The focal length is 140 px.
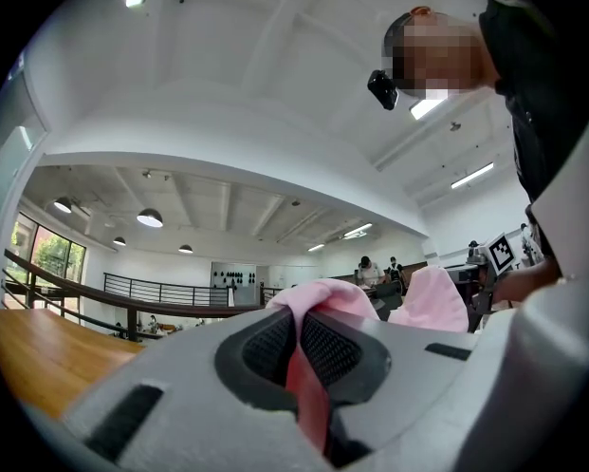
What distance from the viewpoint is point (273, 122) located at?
180.6 centimetres

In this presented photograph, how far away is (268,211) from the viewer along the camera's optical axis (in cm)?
498.5

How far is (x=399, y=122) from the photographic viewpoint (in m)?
1.944

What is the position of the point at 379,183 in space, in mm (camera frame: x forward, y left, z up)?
(2730, -1858, 1137)

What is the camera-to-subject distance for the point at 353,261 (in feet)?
20.360

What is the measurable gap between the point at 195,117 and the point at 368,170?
312.0cm

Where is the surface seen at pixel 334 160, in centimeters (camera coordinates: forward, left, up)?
(213.7, -65.3, 123.4)

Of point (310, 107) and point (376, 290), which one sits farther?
point (310, 107)

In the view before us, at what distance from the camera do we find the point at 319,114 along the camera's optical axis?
2038mm

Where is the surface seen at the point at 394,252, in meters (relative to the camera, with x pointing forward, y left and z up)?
(4.900, -3.892, -0.639)

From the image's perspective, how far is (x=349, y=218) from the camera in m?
5.536

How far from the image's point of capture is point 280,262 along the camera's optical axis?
7.098 meters

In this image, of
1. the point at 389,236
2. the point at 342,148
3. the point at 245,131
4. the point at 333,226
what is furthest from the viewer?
the point at 333,226

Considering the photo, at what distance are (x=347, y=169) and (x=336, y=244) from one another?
5.239 metres

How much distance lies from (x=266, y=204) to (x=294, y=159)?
3336 mm

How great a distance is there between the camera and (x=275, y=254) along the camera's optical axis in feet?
23.417

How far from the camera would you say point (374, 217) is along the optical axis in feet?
7.734

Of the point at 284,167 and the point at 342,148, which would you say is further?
the point at 342,148

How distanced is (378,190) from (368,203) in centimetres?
76.3

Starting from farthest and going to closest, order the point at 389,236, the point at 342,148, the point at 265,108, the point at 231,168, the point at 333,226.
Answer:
1. the point at 333,226
2. the point at 389,236
3. the point at 342,148
4. the point at 265,108
5. the point at 231,168

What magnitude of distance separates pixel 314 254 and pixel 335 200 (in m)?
5.590

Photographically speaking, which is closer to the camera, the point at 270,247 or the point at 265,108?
the point at 265,108

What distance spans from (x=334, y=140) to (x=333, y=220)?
361.3 centimetres
